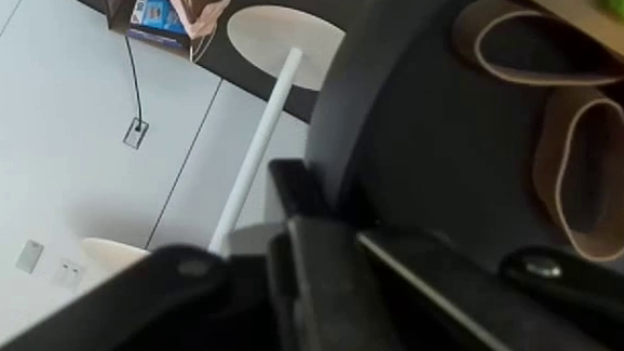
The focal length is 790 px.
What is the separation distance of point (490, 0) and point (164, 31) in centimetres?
316.5

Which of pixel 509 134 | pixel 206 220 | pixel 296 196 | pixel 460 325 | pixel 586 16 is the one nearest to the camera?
pixel 460 325

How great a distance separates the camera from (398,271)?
0.425 feet

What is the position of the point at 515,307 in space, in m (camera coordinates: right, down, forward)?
(0.026, 0.017, 0.111)

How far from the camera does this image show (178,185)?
3.42 meters

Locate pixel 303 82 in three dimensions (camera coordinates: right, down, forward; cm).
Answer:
(-3.9, -40.5, 347.4)

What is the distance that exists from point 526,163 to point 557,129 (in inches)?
0.49

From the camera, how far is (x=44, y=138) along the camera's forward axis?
10.513ft

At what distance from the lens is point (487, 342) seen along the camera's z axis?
10.5cm

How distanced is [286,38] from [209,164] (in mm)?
701

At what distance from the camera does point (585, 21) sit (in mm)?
190

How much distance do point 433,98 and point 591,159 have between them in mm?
54

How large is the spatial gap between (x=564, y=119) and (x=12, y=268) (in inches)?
120.95

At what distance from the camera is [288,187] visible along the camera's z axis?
0.515ft

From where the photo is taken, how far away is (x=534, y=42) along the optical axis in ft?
0.67

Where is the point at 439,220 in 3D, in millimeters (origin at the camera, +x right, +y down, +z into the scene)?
(32, 11, 218)

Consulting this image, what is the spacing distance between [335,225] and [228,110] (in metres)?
3.57

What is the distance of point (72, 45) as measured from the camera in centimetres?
338.2

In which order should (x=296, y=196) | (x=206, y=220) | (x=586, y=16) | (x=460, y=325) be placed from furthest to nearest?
1. (x=206, y=220)
2. (x=586, y=16)
3. (x=296, y=196)
4. (x=460, y=325)

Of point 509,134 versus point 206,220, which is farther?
point 206,220

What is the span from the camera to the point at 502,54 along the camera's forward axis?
0.20 meters
